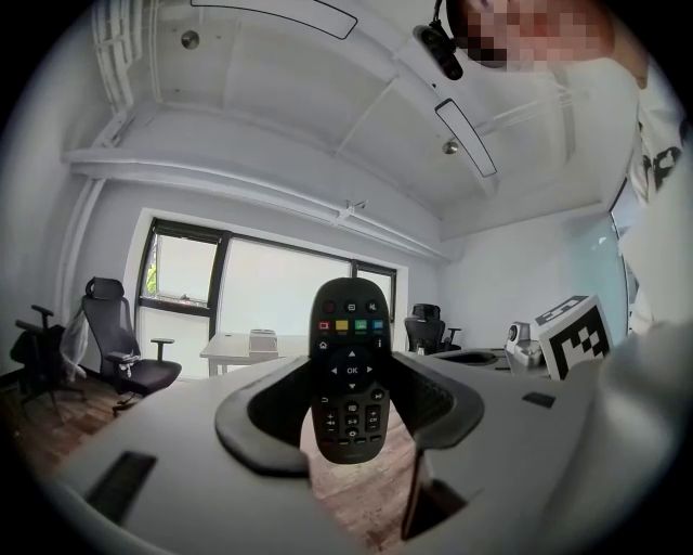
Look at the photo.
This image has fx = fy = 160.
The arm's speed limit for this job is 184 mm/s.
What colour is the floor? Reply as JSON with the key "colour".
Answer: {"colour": "brown"}
Length of the straight line joining the black remote control seen at column 348, row 369 and the point at column 392, row 143?
Answer: 2.65 m
What's the depth to the black remote control seen at column 348, row 369?
Answer: 0.08 m
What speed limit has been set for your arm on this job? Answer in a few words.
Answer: 184 mm/s
Tell me the distance between the camera and the point at column 236, row 357.
Answer: 0.80 m
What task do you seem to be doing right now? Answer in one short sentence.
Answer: I seem to be picking up or moving a remote control with my gripper.
Tell me the distance between the camera and the point at column 405, row 247.
Answer: 2.42 m
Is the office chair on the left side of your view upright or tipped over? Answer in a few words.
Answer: It is upright.
